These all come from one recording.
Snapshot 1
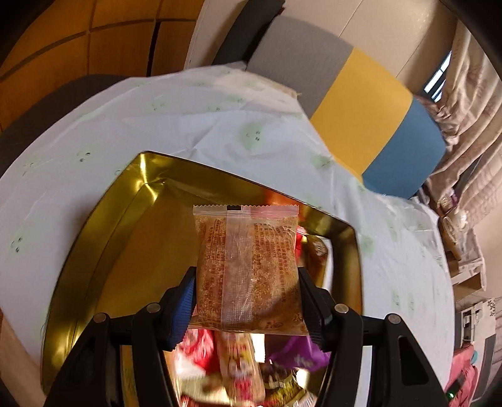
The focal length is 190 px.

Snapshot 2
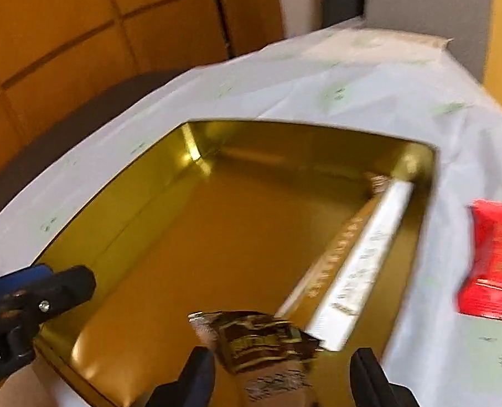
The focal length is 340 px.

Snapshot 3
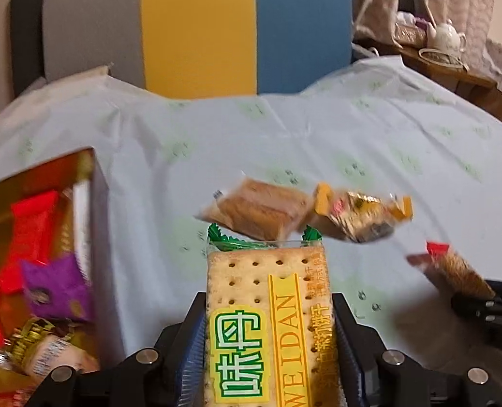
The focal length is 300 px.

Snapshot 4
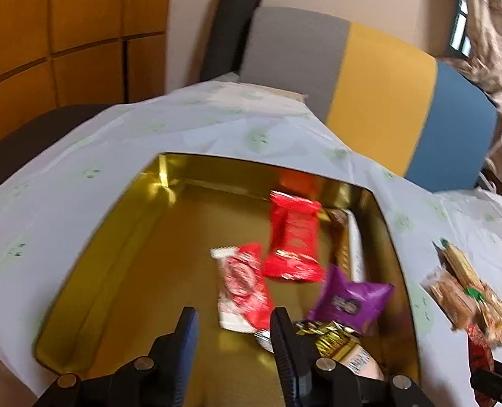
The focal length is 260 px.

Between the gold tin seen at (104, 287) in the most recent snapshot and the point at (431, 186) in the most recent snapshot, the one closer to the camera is the gold tin seen at (104, 287) in the most recent snapshot.
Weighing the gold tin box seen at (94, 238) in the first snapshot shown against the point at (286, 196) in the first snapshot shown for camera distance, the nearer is the gold tin box seen at (94, 238) in the first snapshot shown.
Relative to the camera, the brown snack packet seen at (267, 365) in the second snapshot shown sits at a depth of 6.1 inches.
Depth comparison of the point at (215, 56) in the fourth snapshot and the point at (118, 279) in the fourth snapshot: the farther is the point at (215, 56) in the fourth snapshot.
